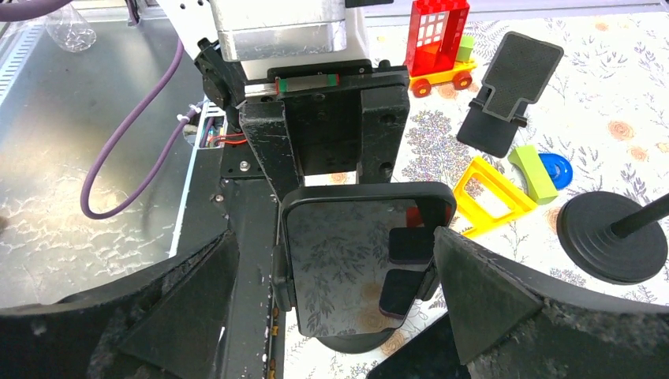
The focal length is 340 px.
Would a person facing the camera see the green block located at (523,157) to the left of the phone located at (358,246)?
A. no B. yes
B
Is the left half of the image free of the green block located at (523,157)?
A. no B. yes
B
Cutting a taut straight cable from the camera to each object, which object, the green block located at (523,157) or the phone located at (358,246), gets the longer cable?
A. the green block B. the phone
A
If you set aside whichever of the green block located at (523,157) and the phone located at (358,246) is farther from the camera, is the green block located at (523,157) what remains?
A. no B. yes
A
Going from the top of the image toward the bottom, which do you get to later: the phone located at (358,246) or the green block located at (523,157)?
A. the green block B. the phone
B
